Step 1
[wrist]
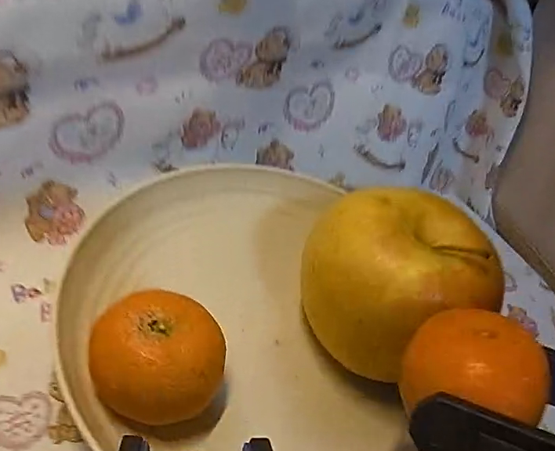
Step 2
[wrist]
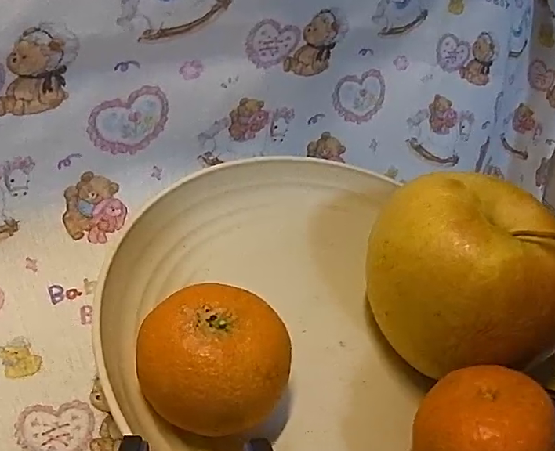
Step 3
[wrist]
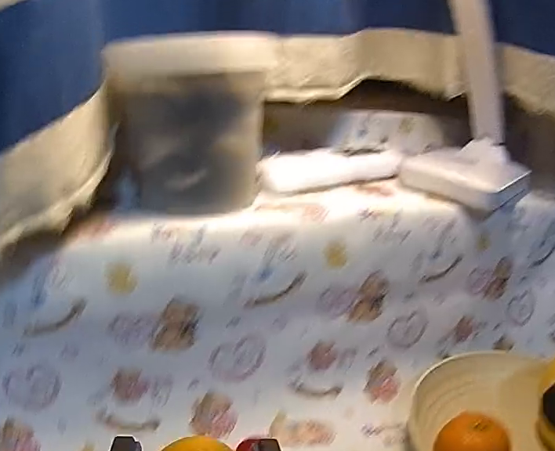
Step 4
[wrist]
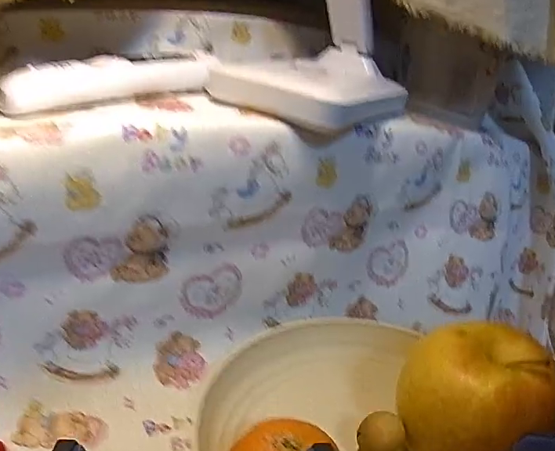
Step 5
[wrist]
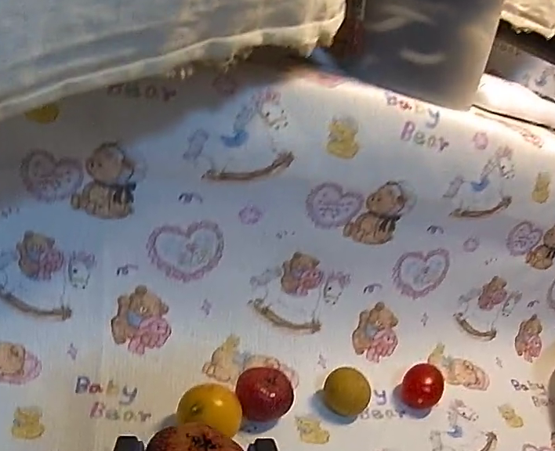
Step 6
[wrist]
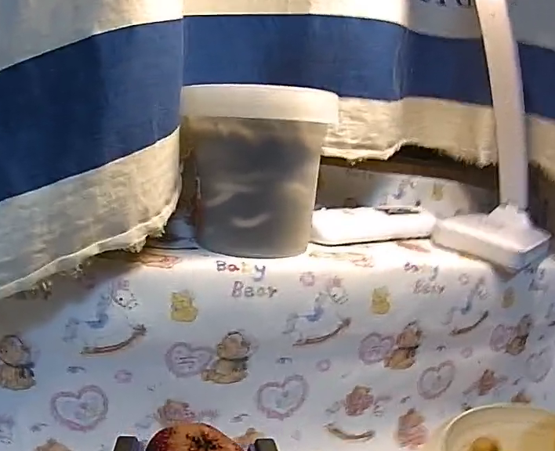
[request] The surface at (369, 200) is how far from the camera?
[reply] about 439mm
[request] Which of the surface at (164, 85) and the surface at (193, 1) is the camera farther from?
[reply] the surface at (193, 1)
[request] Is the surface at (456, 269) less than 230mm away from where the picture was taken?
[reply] no
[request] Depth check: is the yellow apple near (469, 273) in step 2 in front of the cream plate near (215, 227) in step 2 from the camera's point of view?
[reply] yes
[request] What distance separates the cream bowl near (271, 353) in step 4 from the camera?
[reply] about 268mm
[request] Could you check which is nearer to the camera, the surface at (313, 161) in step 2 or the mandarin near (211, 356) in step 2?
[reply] the mandarin near (211, 356) in step 2
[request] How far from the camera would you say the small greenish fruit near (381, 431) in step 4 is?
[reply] about 215mm
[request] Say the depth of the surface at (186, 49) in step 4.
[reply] about 312mm
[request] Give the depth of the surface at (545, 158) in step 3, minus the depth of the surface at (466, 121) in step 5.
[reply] 180mm
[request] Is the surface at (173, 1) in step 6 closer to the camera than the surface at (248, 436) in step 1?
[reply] no
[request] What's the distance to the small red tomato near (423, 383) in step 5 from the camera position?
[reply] about 236mm
